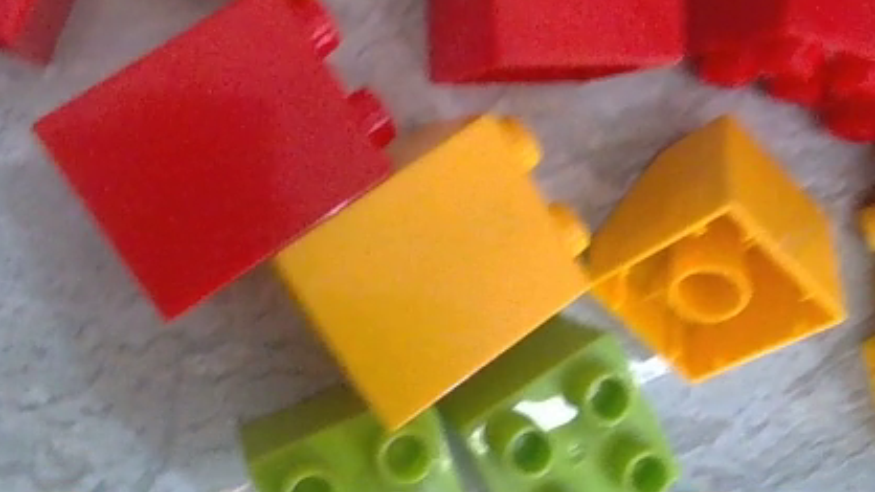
the move from the green lego seen at 562,436 to the orange-yellow plastic lego brick seen at 712,258 in camera left/right, up/down, forward/back? Answer in centimeters. Roughly is fine.
Right 3 centimeters, up 3 centimeters and forward 0 centimeters.
In the robot's view, is the orange-yellow plastic lego brick seen at 712,258 wider than 2.3 centimeters? (yes/no)
Yes.
